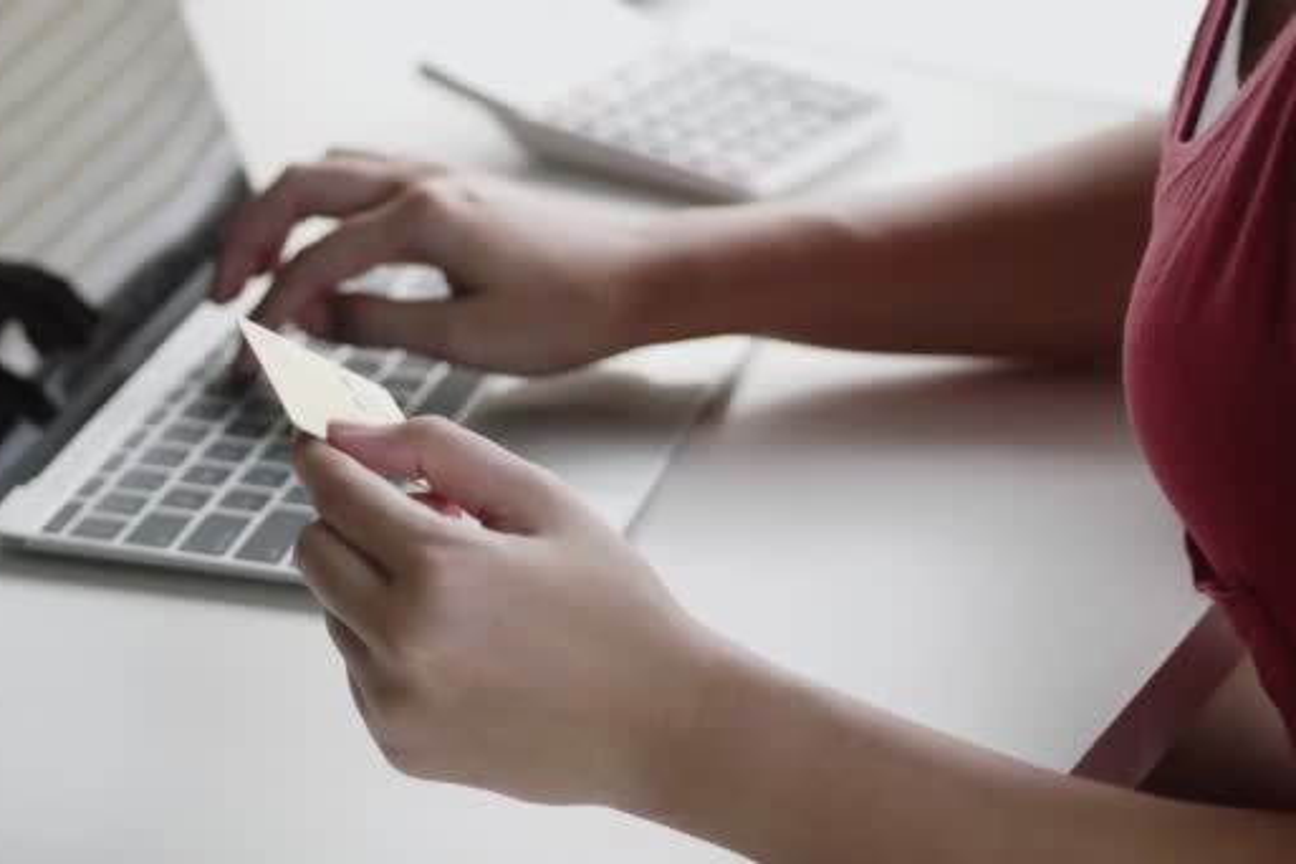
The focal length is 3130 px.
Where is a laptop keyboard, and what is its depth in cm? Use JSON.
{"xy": [231, 461], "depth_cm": 101.5}
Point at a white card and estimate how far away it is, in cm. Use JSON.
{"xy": [317, 385], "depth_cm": 87.8}
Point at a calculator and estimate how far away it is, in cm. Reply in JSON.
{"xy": [696, 122], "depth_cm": 121.0}
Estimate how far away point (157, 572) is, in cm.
98.4
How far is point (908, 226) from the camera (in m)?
1.069
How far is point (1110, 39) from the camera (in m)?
1.312
